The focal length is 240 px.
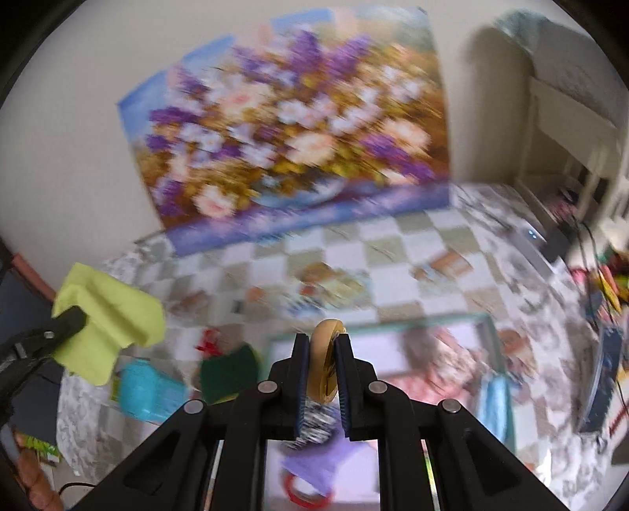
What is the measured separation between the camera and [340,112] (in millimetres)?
316

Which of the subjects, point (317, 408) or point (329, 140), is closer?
point (317, 408)

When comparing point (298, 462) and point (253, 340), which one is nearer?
point (298, 462)

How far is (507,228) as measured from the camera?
351 mm

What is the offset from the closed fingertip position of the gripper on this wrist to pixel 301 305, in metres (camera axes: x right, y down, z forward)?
(-0.026, 0.006, 0.231)

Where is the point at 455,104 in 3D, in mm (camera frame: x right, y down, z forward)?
(269, -338, 326)

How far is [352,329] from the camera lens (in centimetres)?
32.1

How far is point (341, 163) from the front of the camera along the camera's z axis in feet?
1.215

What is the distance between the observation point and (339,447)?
21.2cm

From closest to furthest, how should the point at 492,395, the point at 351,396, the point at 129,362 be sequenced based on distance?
the point at 351,396 < the point at 492,395 < the point at 129,362

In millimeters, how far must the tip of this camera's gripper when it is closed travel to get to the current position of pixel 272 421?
69

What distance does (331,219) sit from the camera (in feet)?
1.432

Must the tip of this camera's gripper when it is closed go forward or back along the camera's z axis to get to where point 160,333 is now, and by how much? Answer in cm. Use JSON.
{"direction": "forward", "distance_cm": 2.4}

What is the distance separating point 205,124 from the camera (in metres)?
0.322

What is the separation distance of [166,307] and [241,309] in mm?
191

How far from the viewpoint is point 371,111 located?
0.312 meters

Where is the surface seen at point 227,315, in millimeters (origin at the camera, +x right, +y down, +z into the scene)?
(-152, 64, 380)

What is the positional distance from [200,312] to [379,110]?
0.460 meters

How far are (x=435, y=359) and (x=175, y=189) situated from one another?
20.26 inches

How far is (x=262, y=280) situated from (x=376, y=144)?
0.300m

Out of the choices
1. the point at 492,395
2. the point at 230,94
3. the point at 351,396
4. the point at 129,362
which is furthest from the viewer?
the point at 129,362

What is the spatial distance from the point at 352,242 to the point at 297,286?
12.0 cm

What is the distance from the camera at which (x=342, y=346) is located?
0.102 meters

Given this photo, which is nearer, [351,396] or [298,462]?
[351,396]

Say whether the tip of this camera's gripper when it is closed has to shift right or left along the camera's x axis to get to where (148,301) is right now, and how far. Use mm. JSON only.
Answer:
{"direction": "left", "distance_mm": 133}

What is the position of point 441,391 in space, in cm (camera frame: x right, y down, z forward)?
(13.3, 12.4, 21.7)

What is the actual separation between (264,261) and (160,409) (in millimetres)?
303
